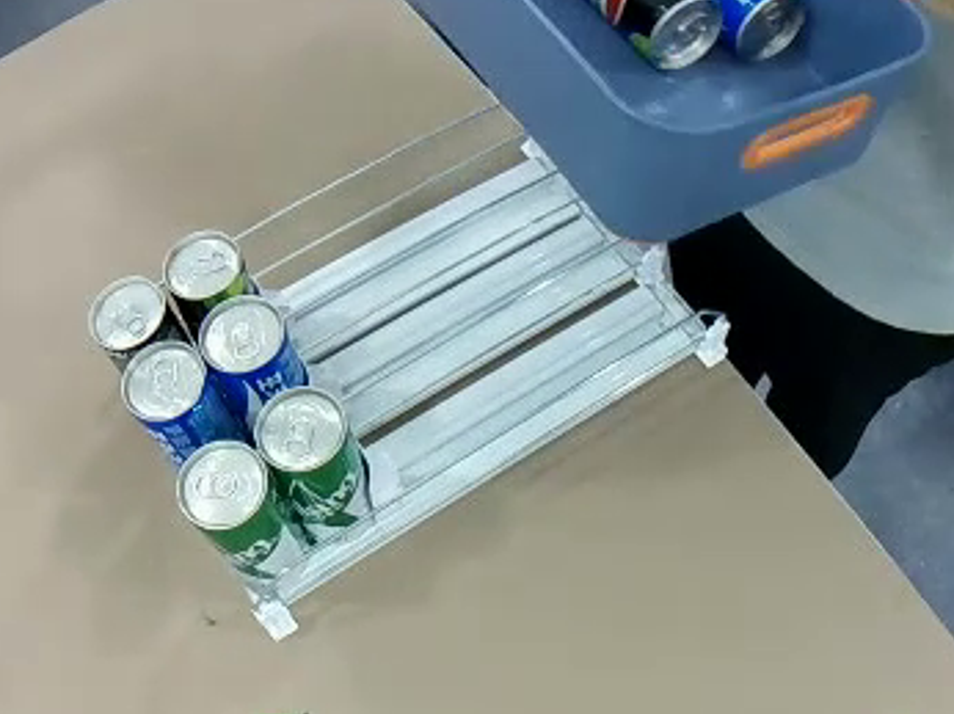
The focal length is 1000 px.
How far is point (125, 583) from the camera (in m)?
0.64
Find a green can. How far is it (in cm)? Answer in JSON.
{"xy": [307, 442], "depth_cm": 53.4}
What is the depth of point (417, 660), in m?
0.63
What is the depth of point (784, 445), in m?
0.70
